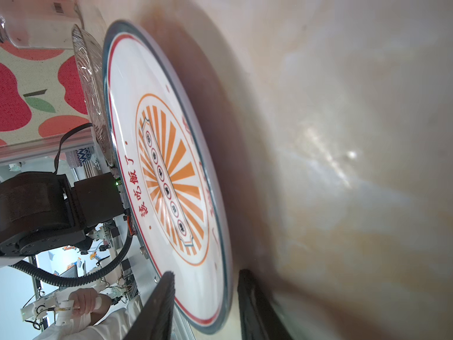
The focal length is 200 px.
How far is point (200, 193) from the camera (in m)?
0.101
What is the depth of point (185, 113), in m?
0.062
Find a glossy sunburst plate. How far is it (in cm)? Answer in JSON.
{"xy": [164, 163], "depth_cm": 13.2}
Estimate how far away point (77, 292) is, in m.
1.034
